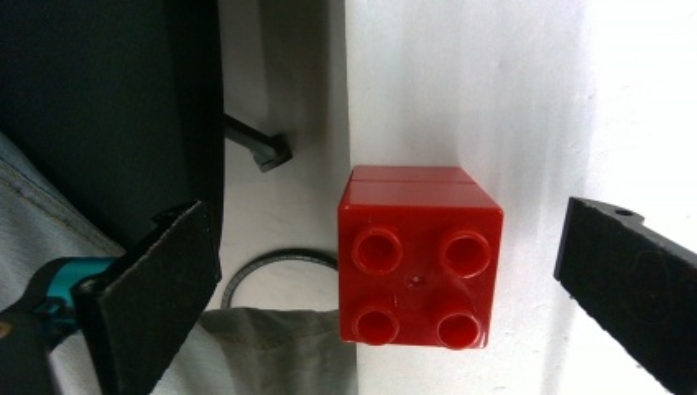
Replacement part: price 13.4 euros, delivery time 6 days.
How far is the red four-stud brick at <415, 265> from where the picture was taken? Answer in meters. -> ~0.070 m
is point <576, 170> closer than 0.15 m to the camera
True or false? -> True
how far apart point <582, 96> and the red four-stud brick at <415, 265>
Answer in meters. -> ~0.070 m
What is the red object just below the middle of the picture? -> It is a plastic toy building brick.
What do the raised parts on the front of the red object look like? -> Round, hollow studs
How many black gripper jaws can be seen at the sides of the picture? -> Two jaws
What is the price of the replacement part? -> The replacement part costs 13.4 euros.
